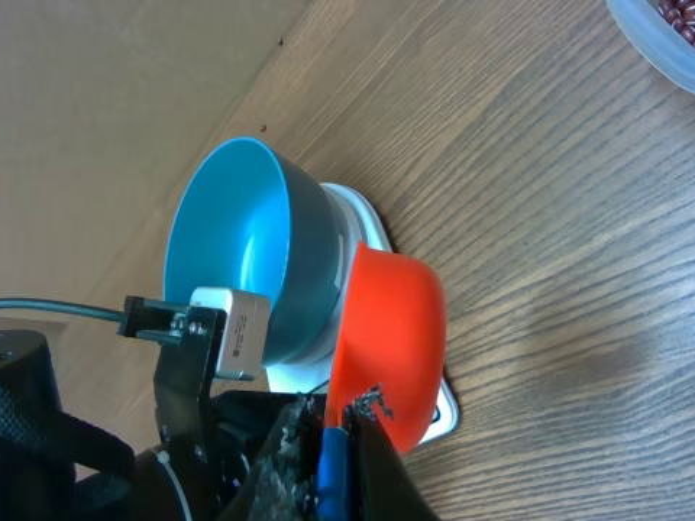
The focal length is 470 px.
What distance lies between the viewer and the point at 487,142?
304mm

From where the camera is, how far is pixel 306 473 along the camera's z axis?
0.215 ft

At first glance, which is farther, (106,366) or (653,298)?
(106,366)

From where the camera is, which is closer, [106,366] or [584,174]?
[584,174]

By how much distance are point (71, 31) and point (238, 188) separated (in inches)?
10.06

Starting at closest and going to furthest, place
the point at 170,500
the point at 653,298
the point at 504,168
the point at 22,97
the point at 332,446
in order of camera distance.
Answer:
the point at 332,446 < the point at 170,500 < the point at 653,298 < the point at 504,168 < the point at 22,97

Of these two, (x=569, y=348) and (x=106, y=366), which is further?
(x=106, y=366)

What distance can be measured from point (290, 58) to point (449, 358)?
0.356 metres

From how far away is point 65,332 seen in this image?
36.48 inches

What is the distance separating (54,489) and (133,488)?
0.037 meters

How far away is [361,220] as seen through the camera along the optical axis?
1.111ft

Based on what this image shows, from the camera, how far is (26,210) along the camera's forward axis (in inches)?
24.93

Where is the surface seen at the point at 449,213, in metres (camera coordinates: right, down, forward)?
(0.069, -0.032, 0.317)

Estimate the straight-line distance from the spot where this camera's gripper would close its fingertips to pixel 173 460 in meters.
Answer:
0.151

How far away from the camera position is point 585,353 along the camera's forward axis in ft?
0.795

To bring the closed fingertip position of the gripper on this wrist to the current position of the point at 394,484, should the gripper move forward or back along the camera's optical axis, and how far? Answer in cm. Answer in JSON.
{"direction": "back", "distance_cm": 3.2}

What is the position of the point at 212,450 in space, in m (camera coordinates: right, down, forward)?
(-0.062, 0.088, 0.216)

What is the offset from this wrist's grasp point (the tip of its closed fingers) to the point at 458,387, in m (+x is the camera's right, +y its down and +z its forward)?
(0.069, 0.044, 0.196)

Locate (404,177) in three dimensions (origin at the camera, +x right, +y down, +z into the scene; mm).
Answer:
(43, -62, 350)

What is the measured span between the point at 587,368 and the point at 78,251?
739mm

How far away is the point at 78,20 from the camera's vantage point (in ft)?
1.448

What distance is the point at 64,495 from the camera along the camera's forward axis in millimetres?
170

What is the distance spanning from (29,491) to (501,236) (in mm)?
256

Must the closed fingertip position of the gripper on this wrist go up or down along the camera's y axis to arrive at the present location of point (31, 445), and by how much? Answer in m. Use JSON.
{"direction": "down", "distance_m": 0.027}

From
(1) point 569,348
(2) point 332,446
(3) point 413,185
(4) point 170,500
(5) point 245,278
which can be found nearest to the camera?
(2) point 332,446

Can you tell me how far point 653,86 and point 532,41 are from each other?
0.083 meters

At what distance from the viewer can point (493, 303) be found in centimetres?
28.4
